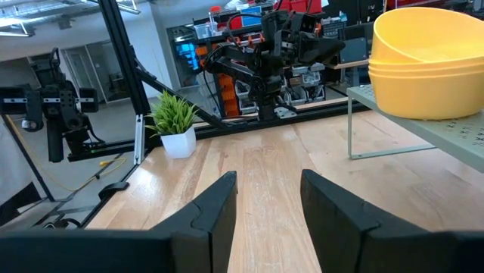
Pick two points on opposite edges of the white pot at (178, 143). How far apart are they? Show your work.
True size ≈ 7.8 cm
Edge pixels: (166, 149), (195, 140)
Size in pixels = √((195 - 166)² + (149 - 140)²) = 30 px
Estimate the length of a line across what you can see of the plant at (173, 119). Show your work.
True size ≈ 9.8 cm
Edge pixels: (152, 110), (189, 127)
Size in pixels = √((189 - 152)² + (127 - 110)²) = 41 px
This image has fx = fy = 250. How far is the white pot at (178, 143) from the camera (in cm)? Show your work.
Distance = focal length × true size / size in pixels = 250 × 7.8 / 30 = 65.0 cm
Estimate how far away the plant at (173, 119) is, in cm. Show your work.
Distance = focal length × true size / size in pixels = 250 × 9.8 / 41 = 59.8 cm
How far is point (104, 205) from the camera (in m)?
0.480
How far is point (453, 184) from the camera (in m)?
0.350
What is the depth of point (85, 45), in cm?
405.1
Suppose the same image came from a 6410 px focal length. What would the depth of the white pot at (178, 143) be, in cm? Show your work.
Distance = focal length × true size / size in pixels = 6410 × 7.8 / 30 = 1666.6 cm
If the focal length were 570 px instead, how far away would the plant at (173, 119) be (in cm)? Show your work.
Distance = focal length × true size / size in pixels = 570 × 9.8 / 41 = 136.2 cm
